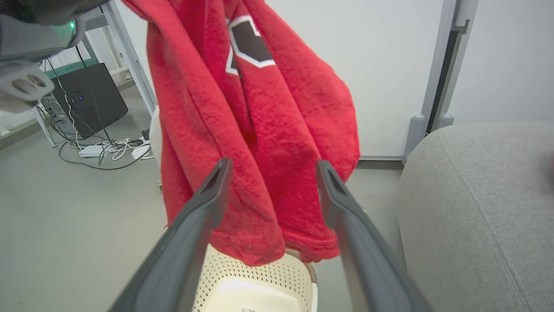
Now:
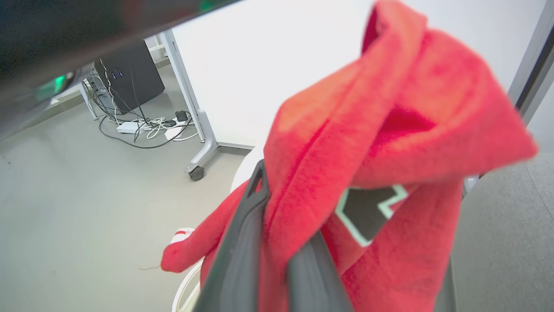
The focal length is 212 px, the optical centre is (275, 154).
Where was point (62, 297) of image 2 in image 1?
out of view
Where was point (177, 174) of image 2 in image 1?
[147, 190]
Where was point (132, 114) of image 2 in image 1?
[96, 137]
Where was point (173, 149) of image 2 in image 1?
[141, 167]
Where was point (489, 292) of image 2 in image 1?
[422, 236]
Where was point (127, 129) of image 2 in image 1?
[90, 153]
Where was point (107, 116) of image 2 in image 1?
[67, 142]
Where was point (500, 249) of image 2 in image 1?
[424, 200]
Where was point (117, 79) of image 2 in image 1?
[77, 103]
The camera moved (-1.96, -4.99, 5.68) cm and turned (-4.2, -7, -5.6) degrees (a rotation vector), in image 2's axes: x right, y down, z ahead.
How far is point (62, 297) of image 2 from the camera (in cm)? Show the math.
Match in image 1: out of view, so can't triangulate
Estimated depth ≈ 56.4 cm
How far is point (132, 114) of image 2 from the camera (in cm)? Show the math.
Match in image 1: (96, 137)
Lens distortion: small
With the camera's turn undone = (96, 137) rotated by (4.2, 7, 5.6) degrees = (138, 109)
Disparity in x = 138 - 132 = 6 px, too small to triangulate
Estimated depth ≈ 158.8 cm
